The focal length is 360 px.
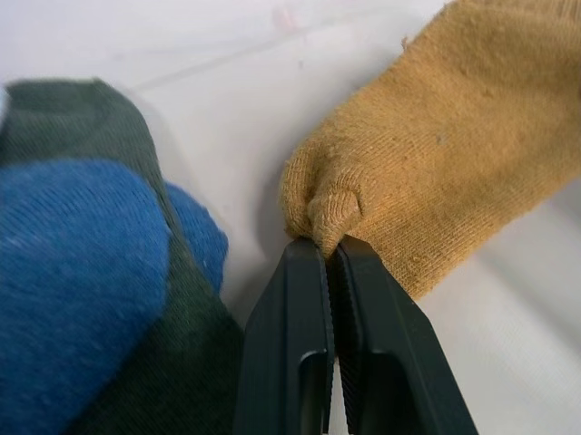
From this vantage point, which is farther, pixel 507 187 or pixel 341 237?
pixel 507 187

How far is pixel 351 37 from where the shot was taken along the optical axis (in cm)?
18.9

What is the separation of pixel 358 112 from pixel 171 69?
9.8 centimetres

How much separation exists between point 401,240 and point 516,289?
38 millimetres

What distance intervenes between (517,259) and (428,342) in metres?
0.061

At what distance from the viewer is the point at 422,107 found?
12.0 cm

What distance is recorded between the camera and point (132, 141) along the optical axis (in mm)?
116

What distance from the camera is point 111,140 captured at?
0.366 ft

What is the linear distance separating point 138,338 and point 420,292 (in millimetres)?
71

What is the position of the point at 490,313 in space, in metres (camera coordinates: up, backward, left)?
(-0.026, -0.099, -0.056)

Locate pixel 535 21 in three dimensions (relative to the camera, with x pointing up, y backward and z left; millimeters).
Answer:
(69, -123, -85)

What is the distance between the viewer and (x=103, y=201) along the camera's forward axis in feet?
0.264

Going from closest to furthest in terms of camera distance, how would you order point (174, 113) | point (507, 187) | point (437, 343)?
1. point (437, 343)
2. point (507, 187)
3. point (174, 113)

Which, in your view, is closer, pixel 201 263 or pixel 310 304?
pixel 310 304

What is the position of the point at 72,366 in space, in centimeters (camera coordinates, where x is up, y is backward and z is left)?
(-2.7, -6.5, 4.0)

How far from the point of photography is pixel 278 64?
0.557 feet

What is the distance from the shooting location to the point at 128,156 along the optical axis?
108 mm

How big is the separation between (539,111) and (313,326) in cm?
12.0

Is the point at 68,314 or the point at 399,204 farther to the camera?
the point at 399,204

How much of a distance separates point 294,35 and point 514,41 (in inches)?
4.12

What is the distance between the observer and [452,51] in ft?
0.428

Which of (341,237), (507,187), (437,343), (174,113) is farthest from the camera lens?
(174,113)

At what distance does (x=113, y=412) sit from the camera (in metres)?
0.069
